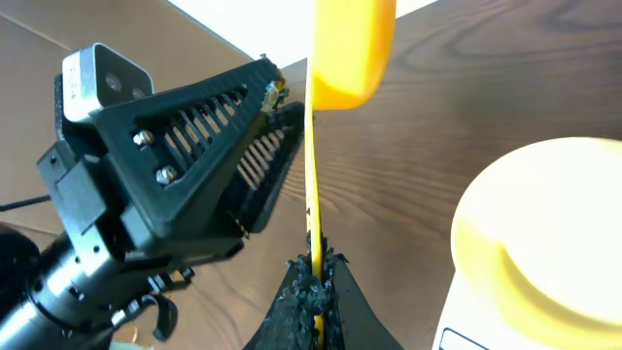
I'd like to know which is nearer the camera: point (158,58) or point (487,132). Point (487,132).
I'd like to know which is nearer the camera: point (477,269) or point (521,115). Point (477,269).
I'd like to know which is nearer the camera: point (585,20) or point (573,311). Point (573,311).
Tell me how far into the scene point (545,328) sits, measured from the camera. 175 millimetres.
Measure point (158,58) to point (585,20), straight line. 796 millimetres.
Between point (521,115) and point (477,269), how far is it? 176 millimetres.
Roughly how far is point (487,132) from point (545,328) in the actual scene? 200 millimetres.
